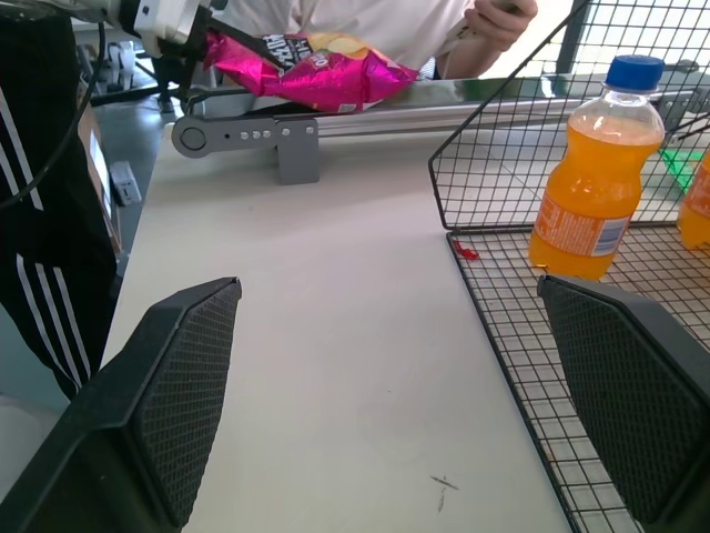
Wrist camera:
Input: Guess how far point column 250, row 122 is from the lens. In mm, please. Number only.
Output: 423
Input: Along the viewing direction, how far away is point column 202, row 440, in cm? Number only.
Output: 7.5
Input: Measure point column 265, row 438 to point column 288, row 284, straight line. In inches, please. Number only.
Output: 5.1
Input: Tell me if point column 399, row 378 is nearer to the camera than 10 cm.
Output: No.
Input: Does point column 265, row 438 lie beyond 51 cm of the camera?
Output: No.
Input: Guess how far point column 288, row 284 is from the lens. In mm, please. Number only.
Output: 340
